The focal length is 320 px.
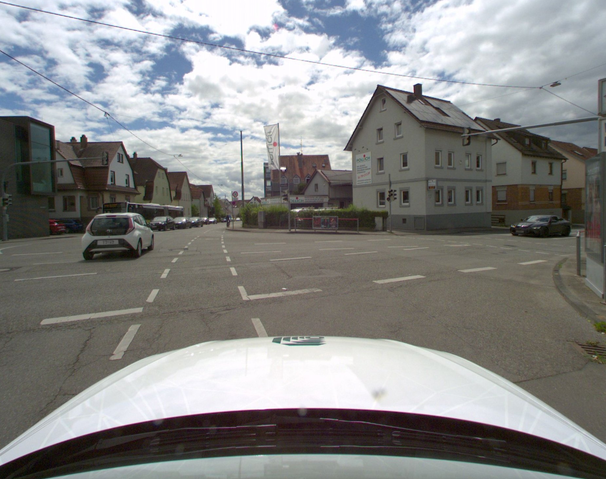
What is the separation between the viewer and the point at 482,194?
2962cm

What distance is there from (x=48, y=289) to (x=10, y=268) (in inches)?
141

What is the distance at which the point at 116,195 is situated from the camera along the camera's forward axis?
3845 cm

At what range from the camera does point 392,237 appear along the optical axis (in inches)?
738

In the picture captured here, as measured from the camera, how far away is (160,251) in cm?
1149

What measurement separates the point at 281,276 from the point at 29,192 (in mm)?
28175

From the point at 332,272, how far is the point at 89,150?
40861 millimetres

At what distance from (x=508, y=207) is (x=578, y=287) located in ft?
106

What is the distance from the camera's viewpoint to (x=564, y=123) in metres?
13.4

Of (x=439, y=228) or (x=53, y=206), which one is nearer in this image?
(x=439, y=228)

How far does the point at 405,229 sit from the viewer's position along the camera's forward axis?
2628cm

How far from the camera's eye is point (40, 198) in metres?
26.6

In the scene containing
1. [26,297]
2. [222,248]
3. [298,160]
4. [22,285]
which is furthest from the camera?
[298,160]

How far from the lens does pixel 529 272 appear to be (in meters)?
8.82

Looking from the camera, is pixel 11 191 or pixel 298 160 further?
pixel 298 160

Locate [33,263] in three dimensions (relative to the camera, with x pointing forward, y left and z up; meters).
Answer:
(8.51, 7.35, -0.64)

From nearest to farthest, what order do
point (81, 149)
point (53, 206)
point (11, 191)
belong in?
point (11, 191) < point (53, 206) < point (81, 149)

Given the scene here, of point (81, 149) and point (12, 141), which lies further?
point (81, 149)

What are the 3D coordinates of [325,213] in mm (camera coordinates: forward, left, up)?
(24818, -1711, 2030)

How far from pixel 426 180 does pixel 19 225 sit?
106 feet

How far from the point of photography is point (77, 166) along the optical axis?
34.4 m

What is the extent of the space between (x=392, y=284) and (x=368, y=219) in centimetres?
1784

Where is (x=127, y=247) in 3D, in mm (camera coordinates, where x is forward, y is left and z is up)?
(9409, 5261, -226)
